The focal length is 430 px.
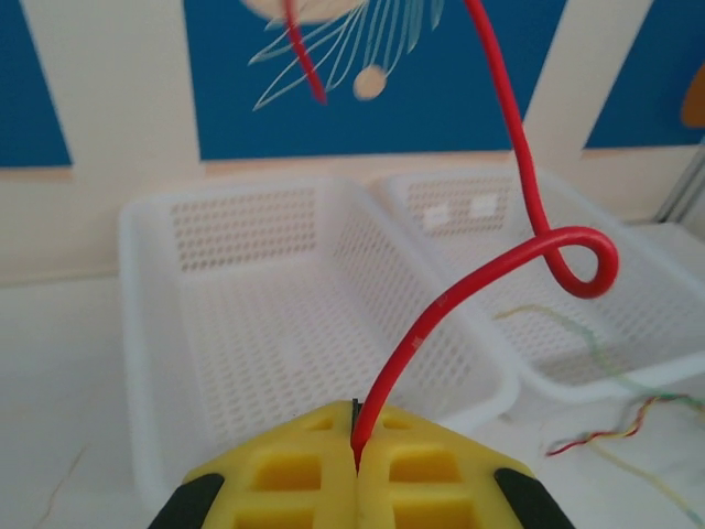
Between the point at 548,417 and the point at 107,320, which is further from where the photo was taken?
the point at 107,320

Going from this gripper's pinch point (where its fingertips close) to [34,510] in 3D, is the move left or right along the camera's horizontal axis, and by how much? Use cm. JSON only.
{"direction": "left", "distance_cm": 23.0}

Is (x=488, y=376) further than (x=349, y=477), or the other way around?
(x=488, y=376)

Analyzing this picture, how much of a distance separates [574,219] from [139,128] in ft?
1.721

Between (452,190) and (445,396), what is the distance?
30.6 centimetres

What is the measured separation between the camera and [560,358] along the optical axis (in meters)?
0.471

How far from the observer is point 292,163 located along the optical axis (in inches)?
20.24

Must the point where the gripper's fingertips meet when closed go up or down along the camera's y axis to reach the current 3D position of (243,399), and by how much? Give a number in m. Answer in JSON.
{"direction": "down", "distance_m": 0.087}

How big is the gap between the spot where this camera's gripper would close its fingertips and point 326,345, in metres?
0.360

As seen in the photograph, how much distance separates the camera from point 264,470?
6.9 cm

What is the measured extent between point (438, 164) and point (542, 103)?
0.157m

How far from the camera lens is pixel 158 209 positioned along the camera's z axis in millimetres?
459

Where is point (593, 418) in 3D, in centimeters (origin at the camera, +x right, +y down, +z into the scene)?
(23.6, 15.2, 42.2)

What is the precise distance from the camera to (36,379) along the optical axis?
390 millimetres

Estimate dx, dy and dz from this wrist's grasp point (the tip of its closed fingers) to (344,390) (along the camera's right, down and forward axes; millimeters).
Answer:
(-10, 84, 315)

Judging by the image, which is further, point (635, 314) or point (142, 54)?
point (635, 314)

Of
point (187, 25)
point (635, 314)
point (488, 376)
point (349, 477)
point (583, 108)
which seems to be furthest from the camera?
point (583, 108)

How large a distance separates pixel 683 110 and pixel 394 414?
0.801 m

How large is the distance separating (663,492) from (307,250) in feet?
1.416

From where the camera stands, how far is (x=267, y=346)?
0.440m

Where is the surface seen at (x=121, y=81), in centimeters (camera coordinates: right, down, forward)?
(-21.9, -17.3, 40.6)

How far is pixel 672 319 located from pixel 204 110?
0.535 meters

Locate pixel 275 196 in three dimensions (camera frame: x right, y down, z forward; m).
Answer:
(-0.091, -0.079, 0.510)

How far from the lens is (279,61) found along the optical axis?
1.437 feet

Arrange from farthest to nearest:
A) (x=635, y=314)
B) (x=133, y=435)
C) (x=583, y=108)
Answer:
(x=583, y=108) > (x=635, y=314) > (x=133, y=435)

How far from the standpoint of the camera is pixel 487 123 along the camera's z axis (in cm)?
56.2

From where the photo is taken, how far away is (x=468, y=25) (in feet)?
1.556
